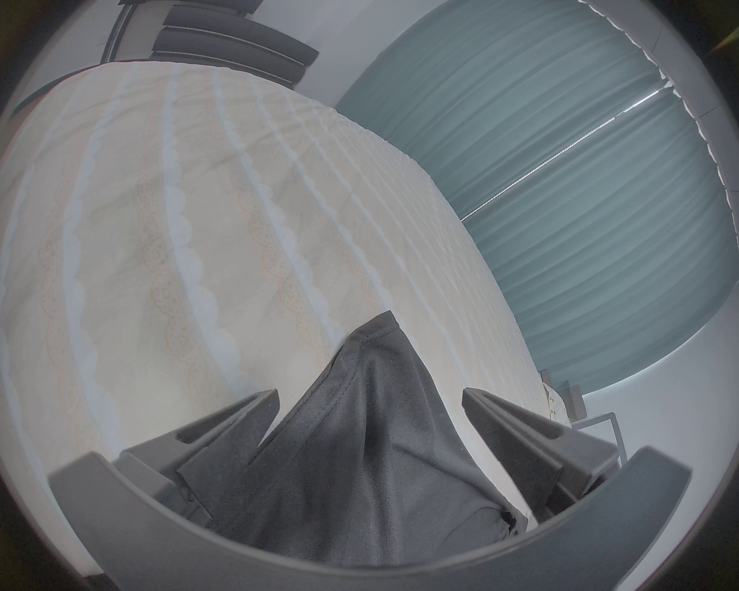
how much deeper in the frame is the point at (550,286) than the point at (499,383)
The depth gap between the point at (499,383) and the farther point at (550,286) is 68.8 centimeters.

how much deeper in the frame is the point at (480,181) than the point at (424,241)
The depth gap between the point at (424,241) and the farther point at (480,181) is 73.1 centimeters.

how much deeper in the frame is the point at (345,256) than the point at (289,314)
The depth gap between the point at (289,314) and the farther point at (345,256) is 6.6 centimeters.

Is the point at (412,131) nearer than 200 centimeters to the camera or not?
yes

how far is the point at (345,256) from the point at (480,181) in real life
The point at (480,181) and the point at (345,256) are 138.8 centimeters apart.

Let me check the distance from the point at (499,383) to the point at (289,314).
Straight-line distance, the point at (499,383) to the point at (289,314): 43.1 centimeters.

